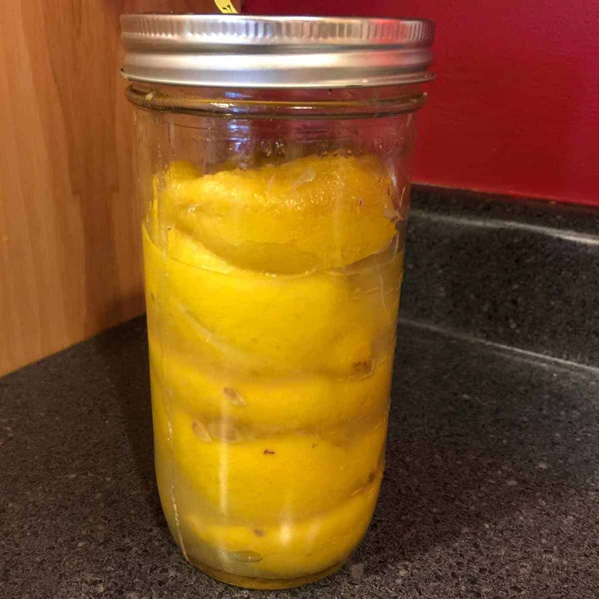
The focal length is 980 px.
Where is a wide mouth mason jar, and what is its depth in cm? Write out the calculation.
Position in the image: (272, 274)
Edge pixels: (267, 584), (276, 18)
Span in pixels = sqrt((276 - 267)^2 + (584 - 18)^2) = 566 px
Real span ≈ 17.7 cm
Distance = focal length * real span / span in pixels = 980 * 17.7 / 566 = 30.6 cm
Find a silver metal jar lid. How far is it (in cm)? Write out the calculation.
Position in the image: (276, 50)
Edge pixels: (125, 50), (432, 52)
Span in pixels = sqrt((432 - 125)^2 + (52 - 50)^2) = 307 px
Real span ≈ 8.7 cm
Distance = focal length * real span / span in pixels = 980 * 8.7 / 307 = 27.8 cm
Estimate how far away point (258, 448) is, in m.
0.32
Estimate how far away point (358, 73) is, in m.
0.28
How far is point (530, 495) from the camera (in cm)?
38.7
